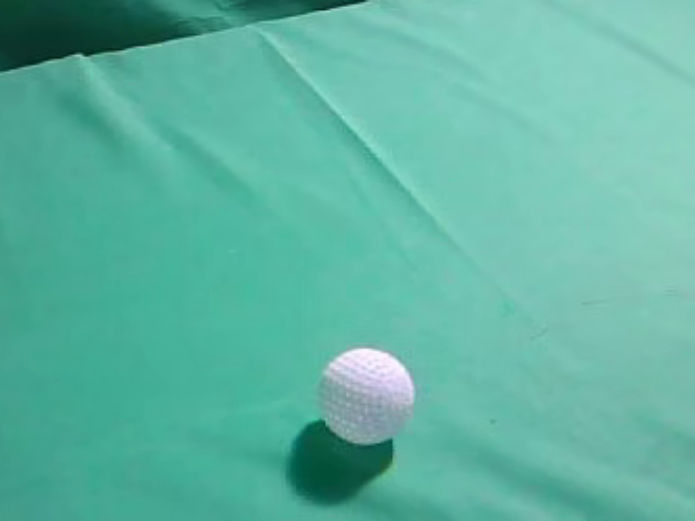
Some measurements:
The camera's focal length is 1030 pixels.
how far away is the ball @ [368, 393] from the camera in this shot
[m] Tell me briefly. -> The camera sees the ball @ [368, 393] at a depth of 0.416 m.
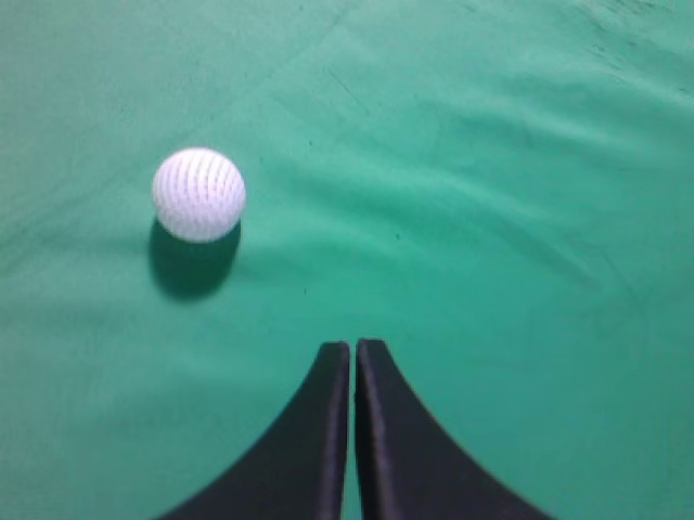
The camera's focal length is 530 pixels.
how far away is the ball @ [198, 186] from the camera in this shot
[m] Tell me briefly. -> The camera sees the ball @ [198, 186] at a depth of 0.224 m.
